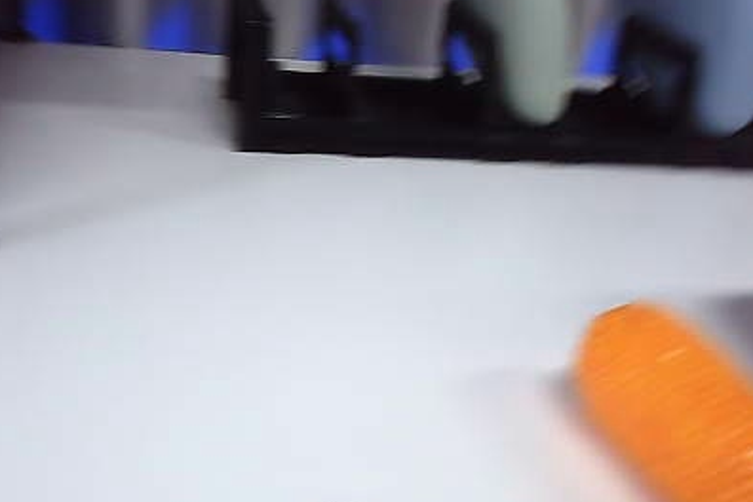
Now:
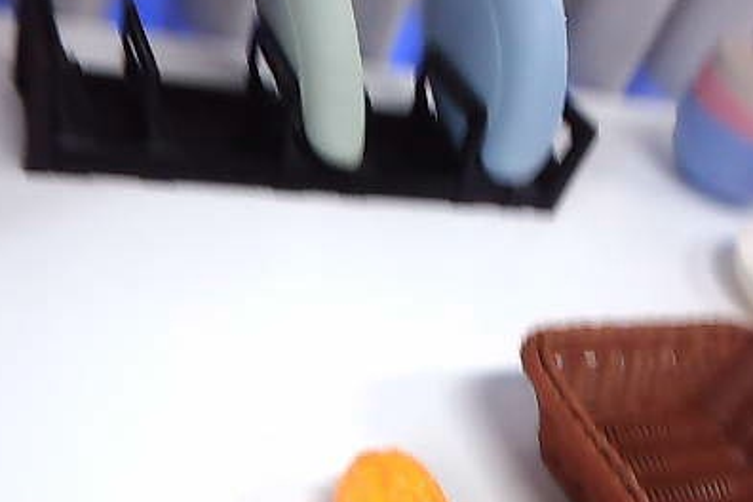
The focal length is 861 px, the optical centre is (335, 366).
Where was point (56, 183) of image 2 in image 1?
[263, 159]
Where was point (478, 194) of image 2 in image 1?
[696, 156]
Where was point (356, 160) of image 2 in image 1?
[559, 112]
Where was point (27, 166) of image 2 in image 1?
[237, 147]
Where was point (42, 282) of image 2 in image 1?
[256, 221]
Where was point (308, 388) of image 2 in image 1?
[533, 302]
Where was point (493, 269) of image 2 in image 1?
[724, 217]
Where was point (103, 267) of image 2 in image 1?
[313, 212]
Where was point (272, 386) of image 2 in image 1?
[494, 300]
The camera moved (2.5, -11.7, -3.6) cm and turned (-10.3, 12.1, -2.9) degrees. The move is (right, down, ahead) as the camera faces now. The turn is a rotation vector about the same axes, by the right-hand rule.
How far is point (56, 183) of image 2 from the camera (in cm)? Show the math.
Match in image 1: (263, 159)
Lens distortion: small
Without the rotation = (263, 159) rotated by (10.3, -12.1, 2.9) degrees = (78, -36)
Parallax in y = -36 - 183 = -219 px
Pixels from centre = -36 - 366 = -402 px
Depth = (focal length * move down - pixels from centre * move ahead) / parallax = (861 * (-11.7) - (-402) * (-3.6)) / (-219) = (-10073.7 - 1447.2) / (-219) = -11520.9 / (-219) = 52.6 cm
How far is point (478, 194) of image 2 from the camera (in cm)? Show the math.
Match in image 1: (696, 156)
Lens distortion: small
Without the rotation = (696, 156) rotated by (10.3, -12.1, 2.9) degrees = (525, 17)
Parallax in y = 17 - 194 = -177 px
Pixels from centre = 17 - 366 = -349 px
Depth = (focal length * move down - pixels from centre * move ahead) / parallax = (861 * (-11.7) - (-349) * (-3.6)) / (-177) = (-10073.7 - 1256.4) / (-177) = -11330.1 / (-177) = 64.0 cm
